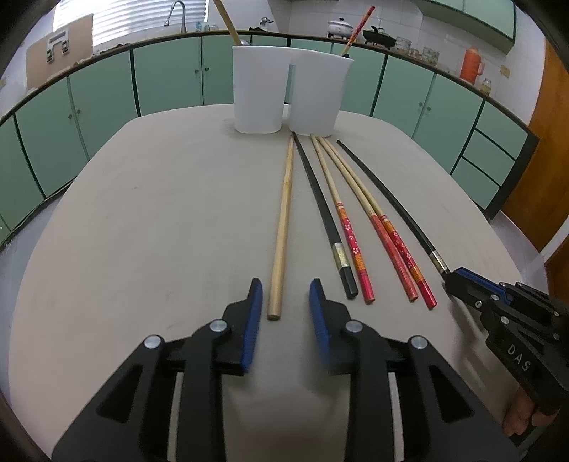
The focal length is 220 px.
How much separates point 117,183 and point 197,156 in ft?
0.322

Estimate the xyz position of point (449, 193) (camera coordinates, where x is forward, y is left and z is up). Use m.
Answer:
(0.235, -0.225, 0.055)

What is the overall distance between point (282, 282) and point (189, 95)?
1.609 metres

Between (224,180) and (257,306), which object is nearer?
(257,306)

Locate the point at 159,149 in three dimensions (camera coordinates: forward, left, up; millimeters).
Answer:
(231, 162, 108)

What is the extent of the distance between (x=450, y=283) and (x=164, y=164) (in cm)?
29.8

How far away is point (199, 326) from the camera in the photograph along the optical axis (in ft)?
0.349

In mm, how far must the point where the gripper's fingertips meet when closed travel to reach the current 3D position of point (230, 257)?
42

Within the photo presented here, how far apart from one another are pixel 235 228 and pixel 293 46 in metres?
2.099

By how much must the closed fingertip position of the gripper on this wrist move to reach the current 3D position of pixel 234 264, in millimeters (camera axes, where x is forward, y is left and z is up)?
(6, 33, 15)

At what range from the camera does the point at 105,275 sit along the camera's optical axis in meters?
0.115

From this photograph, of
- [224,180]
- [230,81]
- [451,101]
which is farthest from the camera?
[230,81]

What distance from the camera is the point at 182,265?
0.131 meters

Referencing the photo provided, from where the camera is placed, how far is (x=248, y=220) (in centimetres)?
16.3

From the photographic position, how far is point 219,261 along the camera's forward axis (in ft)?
0.448

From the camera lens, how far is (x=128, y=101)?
0.908m

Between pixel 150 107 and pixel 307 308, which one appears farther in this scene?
pixel 150 107

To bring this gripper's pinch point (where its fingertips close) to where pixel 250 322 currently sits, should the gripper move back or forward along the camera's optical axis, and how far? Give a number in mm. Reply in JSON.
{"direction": "back", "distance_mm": 49}

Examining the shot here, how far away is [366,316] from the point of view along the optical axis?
0.393 feet

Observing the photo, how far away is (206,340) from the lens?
6.7cm

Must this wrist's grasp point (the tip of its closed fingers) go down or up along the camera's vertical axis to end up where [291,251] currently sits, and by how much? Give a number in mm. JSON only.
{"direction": "up", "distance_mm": 23}

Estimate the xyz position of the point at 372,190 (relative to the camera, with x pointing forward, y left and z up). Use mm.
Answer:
(209, -89, 44)

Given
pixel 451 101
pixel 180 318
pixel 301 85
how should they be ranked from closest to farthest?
pixel 180 318, pixel 301 85, pixel 451 101

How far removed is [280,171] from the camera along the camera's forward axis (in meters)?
0.212

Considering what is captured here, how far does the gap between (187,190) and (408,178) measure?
25.0 cm

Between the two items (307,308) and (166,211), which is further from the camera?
(166,211)

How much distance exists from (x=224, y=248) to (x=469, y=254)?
0.229m
